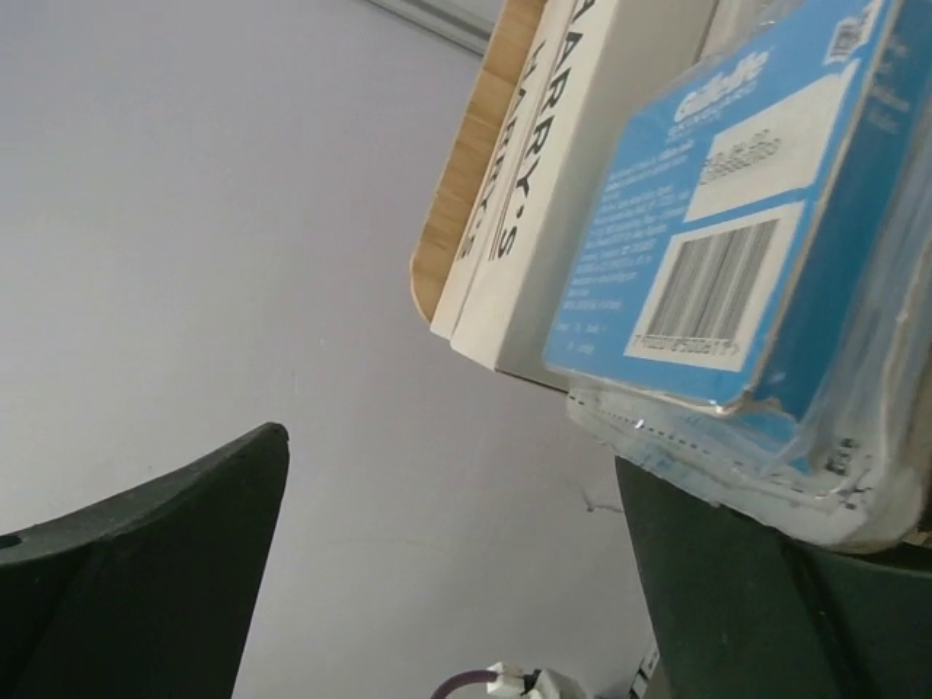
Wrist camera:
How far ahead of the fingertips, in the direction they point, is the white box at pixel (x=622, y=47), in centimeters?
8.6 centimeters.
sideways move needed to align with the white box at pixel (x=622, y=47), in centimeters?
Right by 4.8 centimeters.
